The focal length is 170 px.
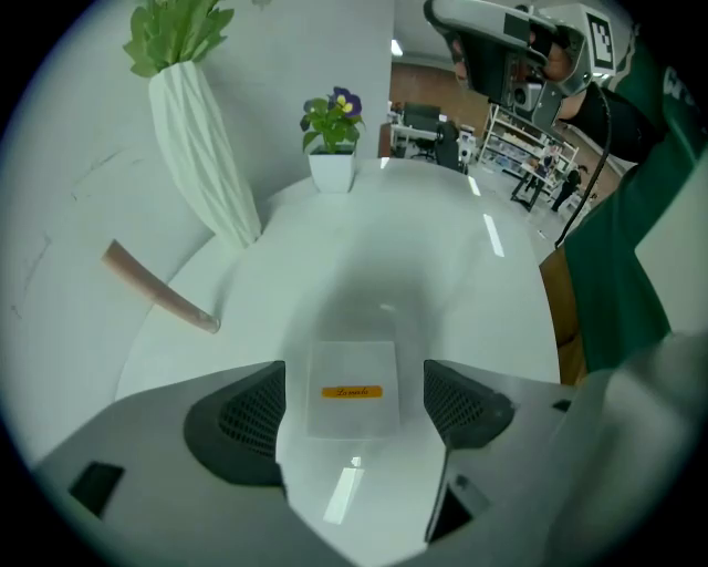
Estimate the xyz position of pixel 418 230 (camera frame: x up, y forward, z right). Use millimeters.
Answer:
(70, 217, 86)

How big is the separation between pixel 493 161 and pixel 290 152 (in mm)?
4932

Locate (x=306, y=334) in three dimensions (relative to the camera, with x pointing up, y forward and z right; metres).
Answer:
(-0.047, 0.141, -0.043)

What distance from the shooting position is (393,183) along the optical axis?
29.2 cm

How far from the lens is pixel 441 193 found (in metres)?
0.282

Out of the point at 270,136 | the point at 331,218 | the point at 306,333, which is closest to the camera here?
the point at 306,333

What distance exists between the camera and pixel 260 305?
15.5 centimetres

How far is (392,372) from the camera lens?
0.122 m

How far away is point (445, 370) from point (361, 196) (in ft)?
0.884

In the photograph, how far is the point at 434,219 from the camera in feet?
0.763

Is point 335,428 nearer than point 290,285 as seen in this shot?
Yes

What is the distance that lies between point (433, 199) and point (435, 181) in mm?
94

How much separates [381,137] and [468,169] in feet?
10.218

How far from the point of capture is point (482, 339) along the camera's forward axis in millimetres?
138

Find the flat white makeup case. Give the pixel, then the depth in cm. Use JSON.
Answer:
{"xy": [351, 375], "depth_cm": 12.1}

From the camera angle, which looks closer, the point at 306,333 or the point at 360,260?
the point at 306,333

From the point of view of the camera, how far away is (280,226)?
0.715 feet

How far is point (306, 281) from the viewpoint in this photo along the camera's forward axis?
0.560 ft
